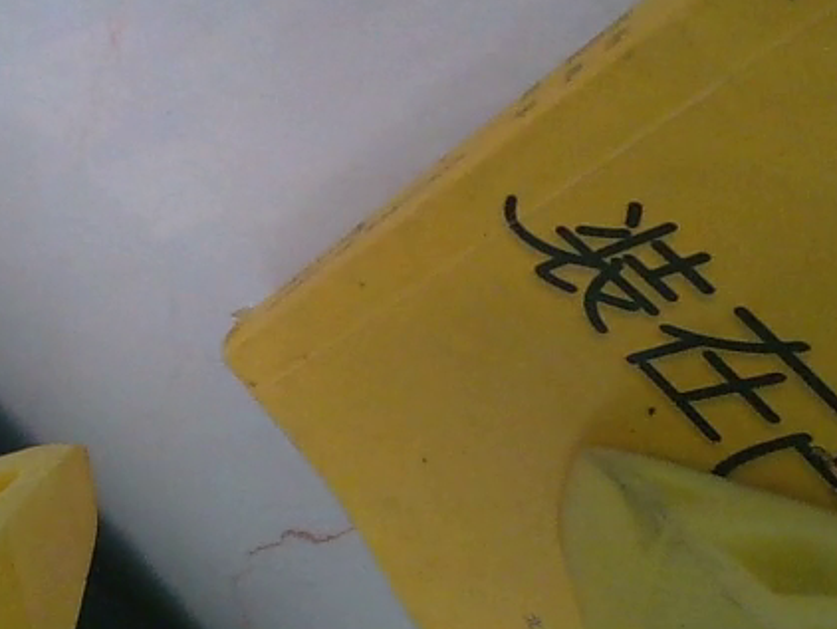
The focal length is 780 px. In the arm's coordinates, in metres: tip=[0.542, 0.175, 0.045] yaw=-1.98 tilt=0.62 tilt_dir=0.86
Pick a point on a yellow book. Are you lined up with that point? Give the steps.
Yellow book: at (691, 256)
Where the gripper would land, going straight down: (387, 437)
Error right in the image ≈ 0.033 m
Error up in the image ≈ 0.032 m
Image right, in the arm's axes = (cos(yaw), sin(yaw)) = (cos(-1.98), sin(-1.98)) = (-0.398, -0.917)
Image up, in the arm's axes = (-sin(yaw), cos(yaw)) = (0.917, -0.398)
Move = error right × image right + error up × image up = 0.033 × (-0.398, -0.917) + 0.032 × (0.917, -0.398) = (0.016, -0.043) m
New position = tip + move = (0.542, 0.175) + (0.016, -0.043) = (0.558, 0.132) m
Distance to move = √(0.016² + (-0.043)²) = 0.046 m
Lined up (within 0.02 m)? 0.046 ≥ 0.02, so no
